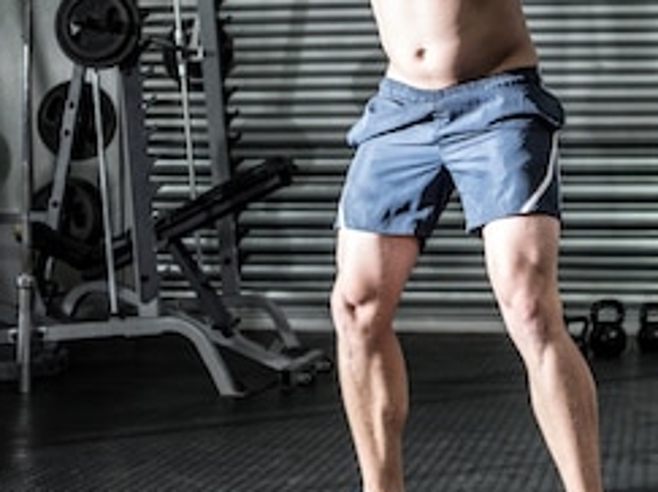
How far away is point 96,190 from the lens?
5.28 meters

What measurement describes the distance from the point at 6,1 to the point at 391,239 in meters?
3.74

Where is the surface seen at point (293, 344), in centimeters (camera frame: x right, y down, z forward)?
(-11, 30, 479)

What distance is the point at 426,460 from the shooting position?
11.1 feet

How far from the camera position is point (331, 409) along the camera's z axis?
13.5ft

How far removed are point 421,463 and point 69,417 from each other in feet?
3.70

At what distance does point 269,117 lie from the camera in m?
6.00

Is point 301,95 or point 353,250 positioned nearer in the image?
point 353,250

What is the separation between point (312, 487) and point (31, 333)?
1724mm

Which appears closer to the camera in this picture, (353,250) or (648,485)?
(353,250)

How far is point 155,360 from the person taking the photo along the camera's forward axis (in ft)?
17.0

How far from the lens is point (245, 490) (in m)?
3.12

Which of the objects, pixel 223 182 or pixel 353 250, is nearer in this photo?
pixel 353 250

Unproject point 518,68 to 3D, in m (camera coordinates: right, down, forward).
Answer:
(0.29, -0.27, 2.36)

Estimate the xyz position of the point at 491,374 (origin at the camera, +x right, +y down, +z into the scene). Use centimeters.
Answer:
(49, 39, 470)

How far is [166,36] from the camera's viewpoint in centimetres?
603

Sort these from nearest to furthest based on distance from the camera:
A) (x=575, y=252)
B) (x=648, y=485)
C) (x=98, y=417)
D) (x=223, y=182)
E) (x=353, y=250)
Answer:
(x=353, y=250) < (x=648, y=485) < (x=98, y=417) < (x=223, y=182) < (x=575, y=252)

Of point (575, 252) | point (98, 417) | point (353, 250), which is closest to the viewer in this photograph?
point (353, 250)

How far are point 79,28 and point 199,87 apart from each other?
4.55ft

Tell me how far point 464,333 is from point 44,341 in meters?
1.63

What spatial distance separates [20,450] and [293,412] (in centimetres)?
76

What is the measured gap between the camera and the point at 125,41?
14.3 ft

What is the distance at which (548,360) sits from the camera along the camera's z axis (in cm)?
228
